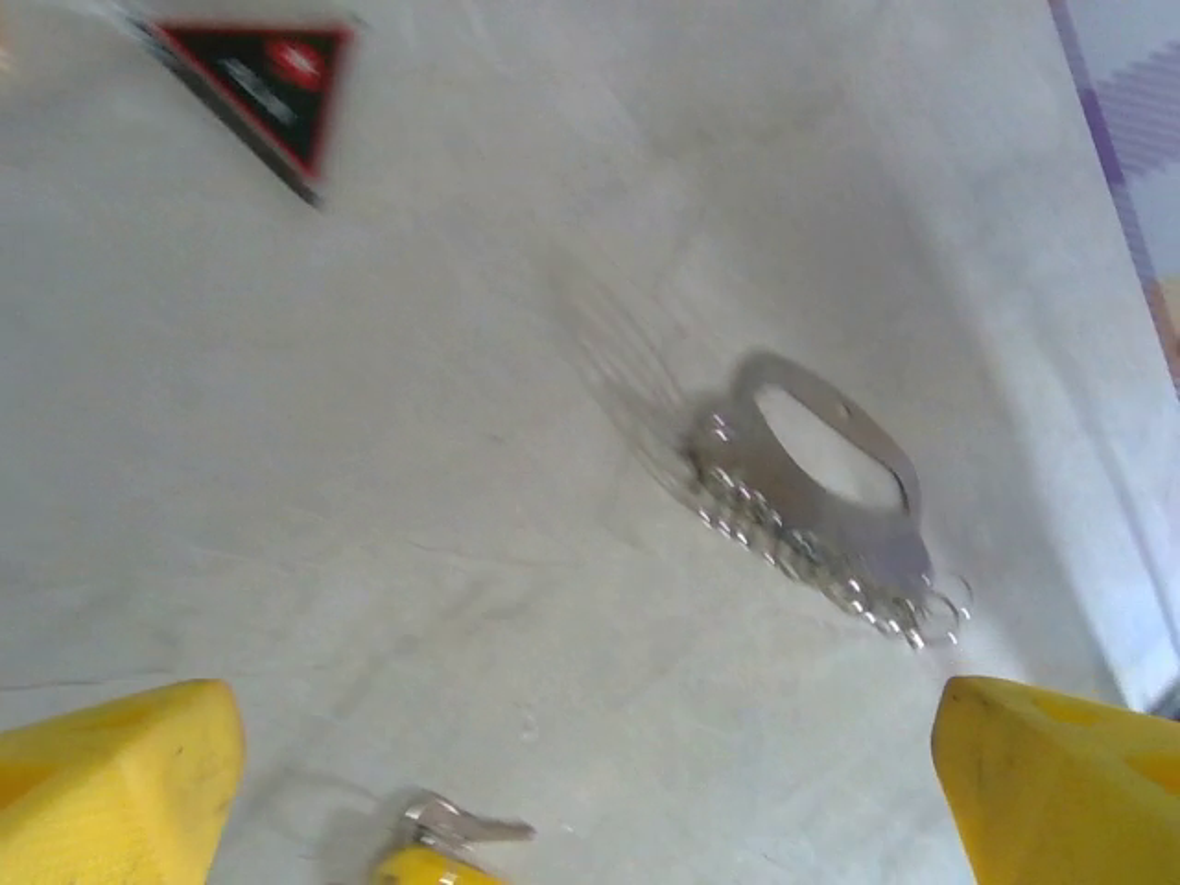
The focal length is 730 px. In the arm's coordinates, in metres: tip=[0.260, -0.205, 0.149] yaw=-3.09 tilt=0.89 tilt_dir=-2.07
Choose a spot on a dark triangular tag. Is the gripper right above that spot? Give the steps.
Dark triangular tag: pixel (268, 78)
Where the gripper would land: (327, 679)
Offset right in the image ≈ -0.036 m
Offset up in the image ≈ 0.172 m
Image right, in the arm's axes = (cos(yaw), sin(yaw)) = (cos(-3.09), sin(-3.09)) = (-0.999, -0.052)
Image up, in the arm's axes = (-sin(yaw), cos(yaw)) = (0.052, -0.999)
Move = offset right × image right + offset up × image up = -0.036 × (-0.999, -0.052) + 0.172 × (0.052, -0.999) = (0.045, -0.170) m
Target = tip + move = (0.260, -0.205) + (0.045, -0.170) = (0.305, -0.375) m
Length of the move = √(0.045² + (-0.170)²) = 0.176 m
Lined up (within 0.02 m)? 0.176 ≥ 0.02, so no
